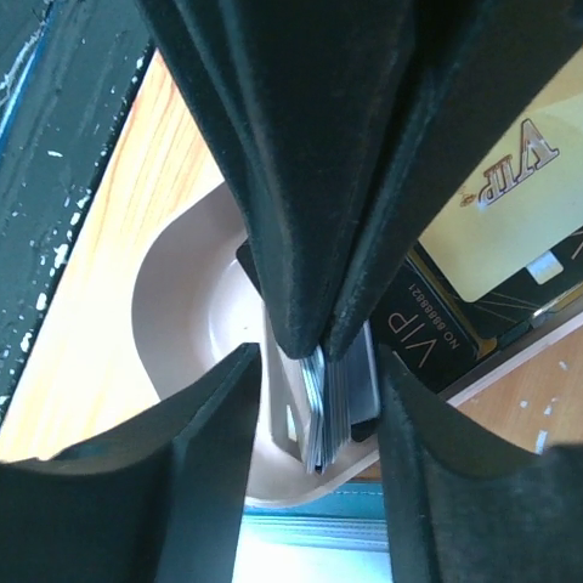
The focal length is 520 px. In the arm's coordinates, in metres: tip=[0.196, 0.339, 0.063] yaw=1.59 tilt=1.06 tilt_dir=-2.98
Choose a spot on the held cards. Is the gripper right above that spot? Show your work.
Held cards: pixel (324, 419)
Spot straight below the gripper: (350, 363)
Gap right in the image ≈ 0.012 m (measured parallel to the ground, though from here the point appears left of the landing spot)
Gap up in the image ≈ -0.015 m
Image right, in the arm's axes = (cos(yaw), sin(yaw)) = (cos(1.59), sin(1.59)) = (-0.019, 1.000)
Image up, in the arm's axes = (-sin(yaw), cos(yaw)) = (-1.000, -0.019)
Move = gap right * image right + gap up * image up = 0.012 * (-0.019, 1.000) + (-0.015) * (-1.000, -0.019) = (0.015, 0.012) m
Target = tip + move = (0.196, 0.339) + (0.015, 0.012) = (0.211, 0.351) m
Length of the move = sqrt(0.015^2 + 0.012^2) = 0.019 m
Lined up (within 0.02 m)? 0.019 < 0.02, so yes
